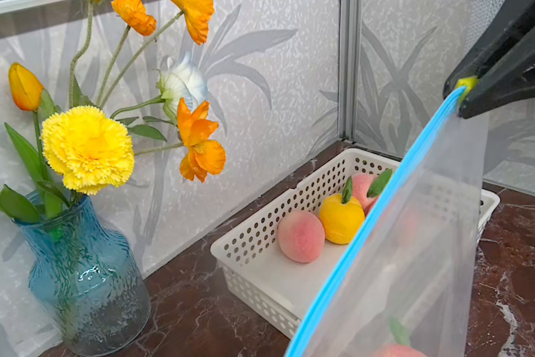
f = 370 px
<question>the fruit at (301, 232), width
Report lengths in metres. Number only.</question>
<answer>0.070</answer>
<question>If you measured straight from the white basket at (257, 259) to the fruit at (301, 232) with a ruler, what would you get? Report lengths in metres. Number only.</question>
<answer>0.084</answer>
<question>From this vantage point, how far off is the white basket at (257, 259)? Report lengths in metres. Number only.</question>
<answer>0.577</answer>
